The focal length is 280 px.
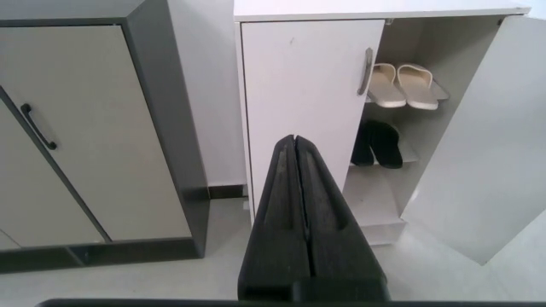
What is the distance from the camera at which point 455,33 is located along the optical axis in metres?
0.66

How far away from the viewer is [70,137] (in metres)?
0.60

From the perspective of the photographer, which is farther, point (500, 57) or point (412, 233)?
point (412, 233)

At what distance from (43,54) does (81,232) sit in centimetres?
55.5

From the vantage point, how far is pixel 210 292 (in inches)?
35.41

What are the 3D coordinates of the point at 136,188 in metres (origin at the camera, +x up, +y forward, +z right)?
(-0.079, 0.723, -0.354)

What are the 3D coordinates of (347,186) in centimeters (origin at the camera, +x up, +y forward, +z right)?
(-10.5, 102.0, 27.4)

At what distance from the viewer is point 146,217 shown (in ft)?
2.65

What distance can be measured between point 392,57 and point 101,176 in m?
0.88

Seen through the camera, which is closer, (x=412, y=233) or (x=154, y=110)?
(x=154, y=110)

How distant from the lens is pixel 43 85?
51.5cm

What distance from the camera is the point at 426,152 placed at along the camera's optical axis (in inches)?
30.90

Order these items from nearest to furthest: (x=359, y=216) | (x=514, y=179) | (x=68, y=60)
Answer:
(x=68, y=60)
(x=514, y=179)
(x=359, y=216)

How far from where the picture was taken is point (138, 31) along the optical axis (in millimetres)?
508

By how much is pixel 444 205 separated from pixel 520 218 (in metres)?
0.17

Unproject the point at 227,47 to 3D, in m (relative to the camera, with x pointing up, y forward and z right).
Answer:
(0.316, 0.795, -0.130)

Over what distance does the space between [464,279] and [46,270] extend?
143.8cm

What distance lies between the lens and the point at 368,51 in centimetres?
53.5

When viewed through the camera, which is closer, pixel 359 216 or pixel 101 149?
pixel 101 149

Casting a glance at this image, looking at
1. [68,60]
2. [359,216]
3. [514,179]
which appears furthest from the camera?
[359,216]

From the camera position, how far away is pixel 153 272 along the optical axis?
0.95m

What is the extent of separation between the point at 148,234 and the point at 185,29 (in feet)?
2.02

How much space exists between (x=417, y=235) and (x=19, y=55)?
124.1 cm
